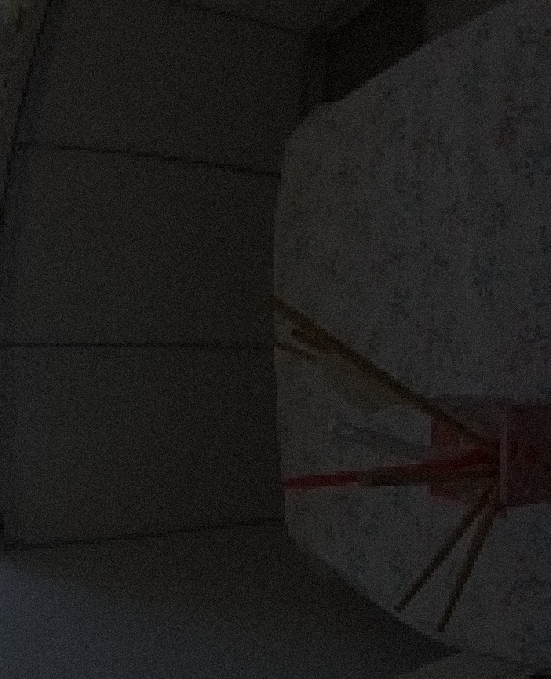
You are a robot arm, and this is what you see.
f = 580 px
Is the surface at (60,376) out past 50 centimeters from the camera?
Yes

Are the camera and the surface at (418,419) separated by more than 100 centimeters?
No

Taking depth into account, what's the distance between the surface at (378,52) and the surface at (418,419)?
Straight-line distance, the surface at (378,52) to the surface at (418,419): 98.7 centimeters.

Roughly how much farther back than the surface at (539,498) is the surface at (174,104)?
Behind the surface at (539,498), at a greater camera distance, sits the surface at (174,104), by 85.5 centimeters.

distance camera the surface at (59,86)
Seen from the camera, the surface at (59,86) lies at a depth of 108.9 centimeters.

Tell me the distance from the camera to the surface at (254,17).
Looking through the camera, the surface at (254,17) is about 126.7 centimeters away.

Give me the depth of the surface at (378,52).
From the viewpoint of this photo, the surface at (378,52) is 119.7 centimeters away.

